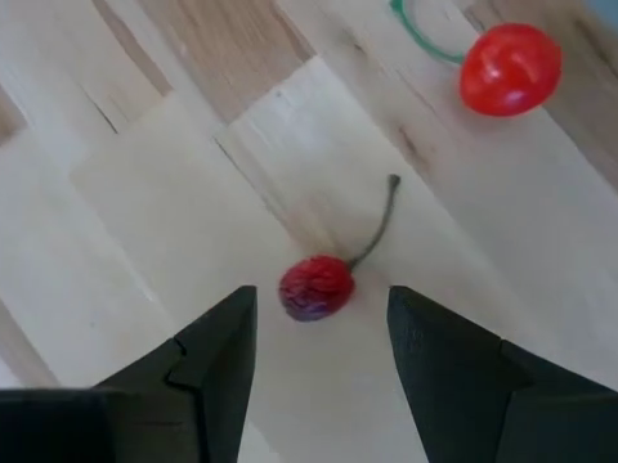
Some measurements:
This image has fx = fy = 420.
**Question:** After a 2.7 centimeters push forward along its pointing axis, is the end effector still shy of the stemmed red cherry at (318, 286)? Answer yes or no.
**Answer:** no

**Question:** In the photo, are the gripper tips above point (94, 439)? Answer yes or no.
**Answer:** yes

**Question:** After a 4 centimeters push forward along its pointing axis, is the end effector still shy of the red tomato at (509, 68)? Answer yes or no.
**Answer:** no

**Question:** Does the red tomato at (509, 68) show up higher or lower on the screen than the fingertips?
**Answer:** higher

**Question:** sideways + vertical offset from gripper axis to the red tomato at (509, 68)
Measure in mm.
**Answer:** right 47 millimeters / up 59 millimeters

